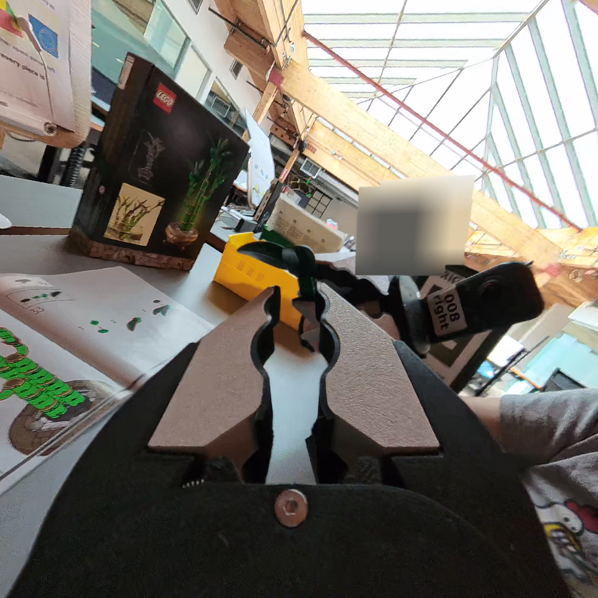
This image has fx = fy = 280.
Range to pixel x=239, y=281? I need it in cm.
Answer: 59.6
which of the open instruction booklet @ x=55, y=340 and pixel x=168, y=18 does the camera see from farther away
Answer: pixel x=168, y=18
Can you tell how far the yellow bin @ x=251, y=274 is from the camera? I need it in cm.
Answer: 58.8
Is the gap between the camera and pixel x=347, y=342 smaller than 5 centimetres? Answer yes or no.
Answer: no
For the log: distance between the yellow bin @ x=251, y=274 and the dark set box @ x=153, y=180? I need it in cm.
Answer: 23.7
